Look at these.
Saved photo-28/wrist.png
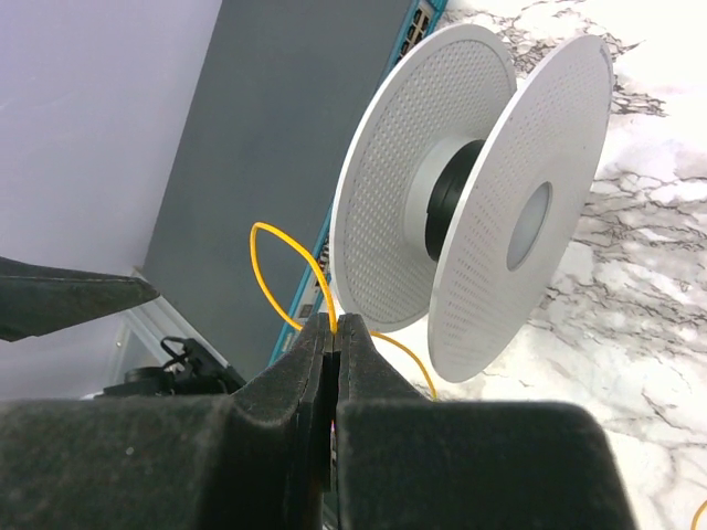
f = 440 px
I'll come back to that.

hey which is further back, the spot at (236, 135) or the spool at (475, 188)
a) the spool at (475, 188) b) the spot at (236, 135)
b
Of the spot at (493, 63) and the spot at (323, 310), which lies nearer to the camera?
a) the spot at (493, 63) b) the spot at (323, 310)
a
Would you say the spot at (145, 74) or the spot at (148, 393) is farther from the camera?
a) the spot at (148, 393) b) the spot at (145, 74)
b
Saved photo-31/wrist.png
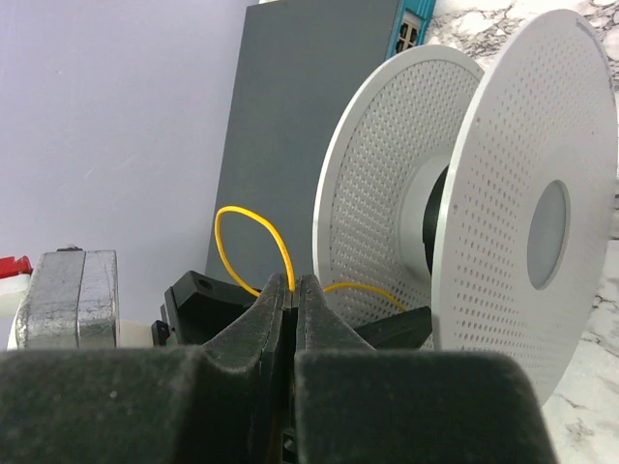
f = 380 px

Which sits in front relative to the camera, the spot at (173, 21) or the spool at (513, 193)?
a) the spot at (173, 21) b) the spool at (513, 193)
b
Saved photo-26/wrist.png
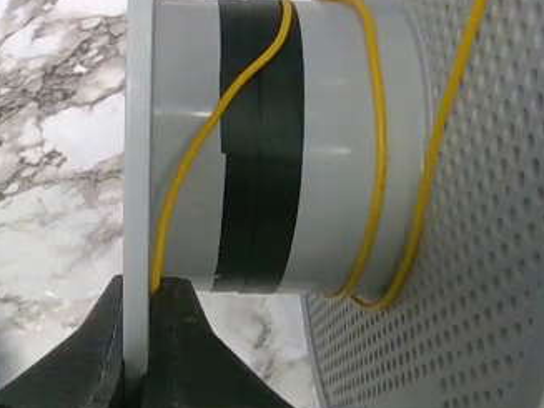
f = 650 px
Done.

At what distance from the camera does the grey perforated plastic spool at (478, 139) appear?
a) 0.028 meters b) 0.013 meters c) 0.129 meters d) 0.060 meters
c
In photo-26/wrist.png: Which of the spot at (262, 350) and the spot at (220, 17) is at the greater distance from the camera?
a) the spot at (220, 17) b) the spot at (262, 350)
b
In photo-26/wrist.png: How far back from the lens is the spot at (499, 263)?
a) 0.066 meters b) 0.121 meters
b
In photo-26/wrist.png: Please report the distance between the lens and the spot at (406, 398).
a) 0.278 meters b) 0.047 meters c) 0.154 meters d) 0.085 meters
c
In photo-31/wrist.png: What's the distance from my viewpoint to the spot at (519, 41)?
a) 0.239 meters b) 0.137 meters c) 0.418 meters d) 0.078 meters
b
